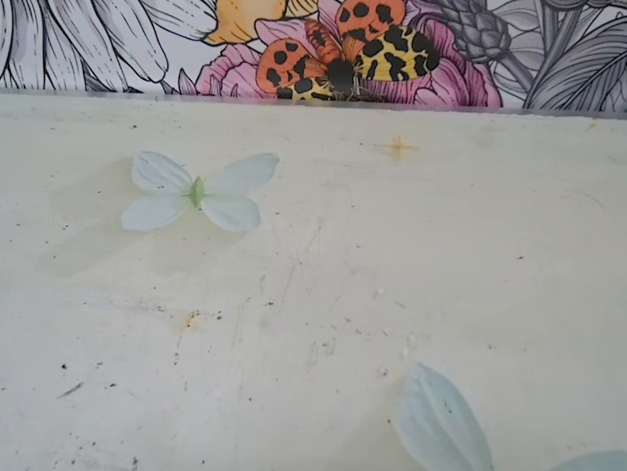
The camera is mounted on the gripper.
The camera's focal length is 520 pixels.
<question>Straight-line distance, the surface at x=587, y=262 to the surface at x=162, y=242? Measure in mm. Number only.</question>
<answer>243</answer>
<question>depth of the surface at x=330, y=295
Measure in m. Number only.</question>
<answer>0.278</answer>
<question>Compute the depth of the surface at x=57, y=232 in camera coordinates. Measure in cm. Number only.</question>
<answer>31.7</answer>
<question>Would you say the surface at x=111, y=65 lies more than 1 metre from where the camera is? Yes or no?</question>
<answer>no</answer>
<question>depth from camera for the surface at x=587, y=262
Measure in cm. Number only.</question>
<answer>29.4</answer>
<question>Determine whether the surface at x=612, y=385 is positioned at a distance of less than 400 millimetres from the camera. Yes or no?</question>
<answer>yes</answer>
